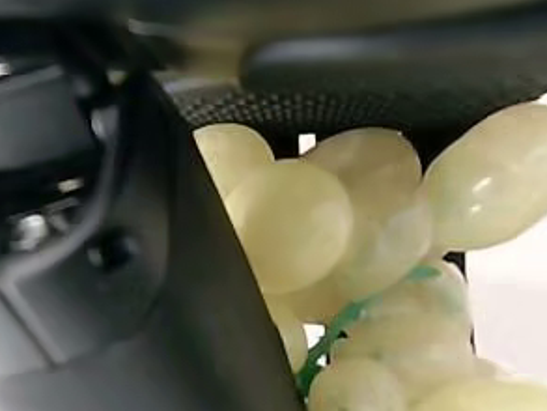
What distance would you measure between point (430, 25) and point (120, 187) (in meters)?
0.032

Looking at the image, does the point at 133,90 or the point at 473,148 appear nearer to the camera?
the point at 133,90

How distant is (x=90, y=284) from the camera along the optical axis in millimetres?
51

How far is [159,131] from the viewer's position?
2.30 inches

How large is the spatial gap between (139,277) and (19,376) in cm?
1.5

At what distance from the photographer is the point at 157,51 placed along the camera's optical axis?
5.9cm

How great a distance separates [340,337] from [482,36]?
63 millimetres

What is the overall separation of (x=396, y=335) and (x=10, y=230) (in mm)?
71

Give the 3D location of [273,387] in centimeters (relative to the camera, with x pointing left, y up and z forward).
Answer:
(0.0, -2.4, 7.1)

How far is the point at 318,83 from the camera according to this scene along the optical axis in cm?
6.7

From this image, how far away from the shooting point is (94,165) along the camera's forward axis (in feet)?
0.180

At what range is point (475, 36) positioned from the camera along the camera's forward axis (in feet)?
0.187

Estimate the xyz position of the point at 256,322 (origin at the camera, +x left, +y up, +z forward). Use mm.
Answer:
(2, -14, 69)

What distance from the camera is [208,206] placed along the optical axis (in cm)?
6.4

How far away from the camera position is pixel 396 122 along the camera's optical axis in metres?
0.104

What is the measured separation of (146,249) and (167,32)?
0.066ft

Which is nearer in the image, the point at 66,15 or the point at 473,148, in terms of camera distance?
the point at 66,15

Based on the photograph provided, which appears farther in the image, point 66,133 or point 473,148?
point 473,148

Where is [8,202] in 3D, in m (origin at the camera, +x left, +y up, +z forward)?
(0.026, 0.000, 0.056)

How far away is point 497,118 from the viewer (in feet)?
0.322
